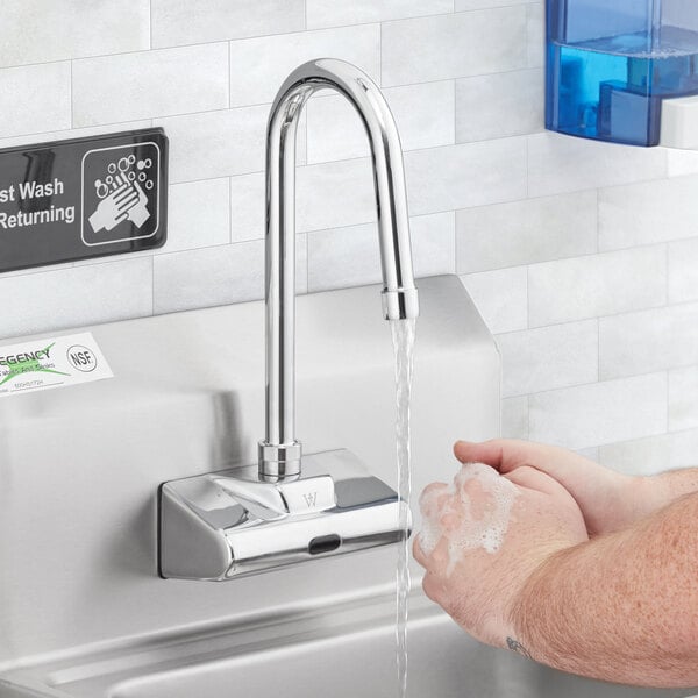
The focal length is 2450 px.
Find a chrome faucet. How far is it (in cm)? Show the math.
Pixel: (277, 481)
Edges: (260, 571), (357, 69)
Apparent size = √((357 − 260)² + (571 − 69)²) = 511 px
Actual size ≈ 31.6 cm
Depth = focal length × actual size / apparent size = 2450 × 31.6 / 511 = 151.5 cm
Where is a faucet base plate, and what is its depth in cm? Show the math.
Pixel: (273, 519)
Edges: (159, 535), (404, 503)
Apparent size = √((404 − 159)² + (535 − 503)²) = 247 px
Actual size ≈ 15.3 cm
Depth = focal length × actual size / apparent size = 2450 × 15.3 / 247 = 151.8 cm
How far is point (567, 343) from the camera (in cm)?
174.8
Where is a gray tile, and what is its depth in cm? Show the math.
Pixel: (150, 84)
Edges: (73, 95), (227, 72)
Apparent size = √((227 − 73)² + (95 − 72)²) = 156 px
Actual size ≈ 9.7 cm
Depth = focal length × actual size / apparent size = 2450 × 9.7 / 156 = 152.3 cm
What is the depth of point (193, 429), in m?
1.56
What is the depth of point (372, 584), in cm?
166.0
